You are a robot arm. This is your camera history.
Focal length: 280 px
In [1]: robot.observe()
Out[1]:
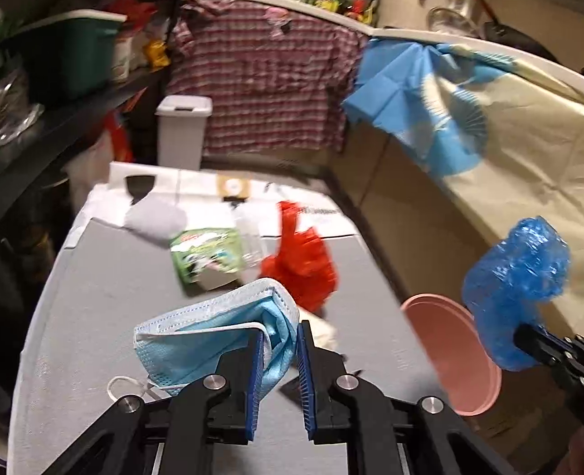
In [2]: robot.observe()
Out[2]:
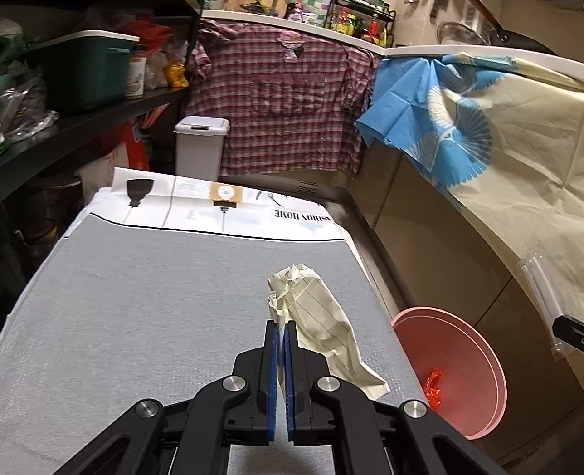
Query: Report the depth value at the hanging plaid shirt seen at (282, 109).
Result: around 109.8 centimeters
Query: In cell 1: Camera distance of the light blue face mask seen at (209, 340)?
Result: around 11.3 centimeters
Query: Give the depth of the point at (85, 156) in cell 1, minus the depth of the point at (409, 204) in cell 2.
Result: -39.3 centimeters
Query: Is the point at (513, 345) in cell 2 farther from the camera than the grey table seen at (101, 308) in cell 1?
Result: yes
